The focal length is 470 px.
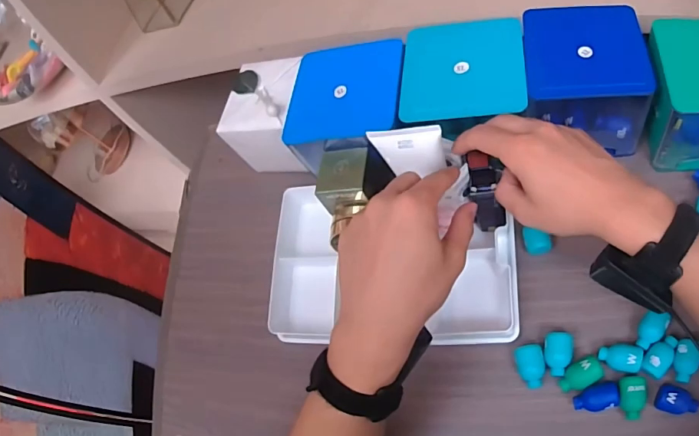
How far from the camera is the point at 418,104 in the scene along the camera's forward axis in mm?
432

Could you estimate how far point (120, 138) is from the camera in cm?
165.2

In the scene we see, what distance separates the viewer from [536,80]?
39.2cm

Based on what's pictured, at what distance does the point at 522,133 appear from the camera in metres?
0.328

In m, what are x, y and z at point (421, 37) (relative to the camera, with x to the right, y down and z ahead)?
(0.068, -0.186, 0.463)

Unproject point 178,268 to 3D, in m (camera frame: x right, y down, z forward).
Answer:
(-0.239, 0.070, 0.620)

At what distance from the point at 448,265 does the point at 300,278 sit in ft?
0.850

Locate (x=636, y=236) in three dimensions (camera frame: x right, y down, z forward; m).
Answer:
(0.190, 0.015, 0.274)

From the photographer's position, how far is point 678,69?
339 mm

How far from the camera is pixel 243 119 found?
1.732 feet

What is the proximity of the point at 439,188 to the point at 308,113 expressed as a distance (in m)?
0.207

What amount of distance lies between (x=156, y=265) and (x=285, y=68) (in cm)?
64.6

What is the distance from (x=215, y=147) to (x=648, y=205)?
1.947ft

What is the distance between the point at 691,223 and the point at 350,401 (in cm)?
26.9

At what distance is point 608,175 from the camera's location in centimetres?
29.0

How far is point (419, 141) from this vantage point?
0.374 metres

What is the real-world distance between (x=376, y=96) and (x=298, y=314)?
0.830 ft

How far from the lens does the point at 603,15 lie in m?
0.393
